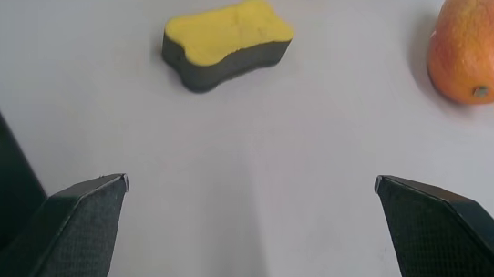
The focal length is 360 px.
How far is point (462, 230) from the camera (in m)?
0.067
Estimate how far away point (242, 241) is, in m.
0.176
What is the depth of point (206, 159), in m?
0.195
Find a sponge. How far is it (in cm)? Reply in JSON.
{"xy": [213, 46], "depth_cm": 19.8}
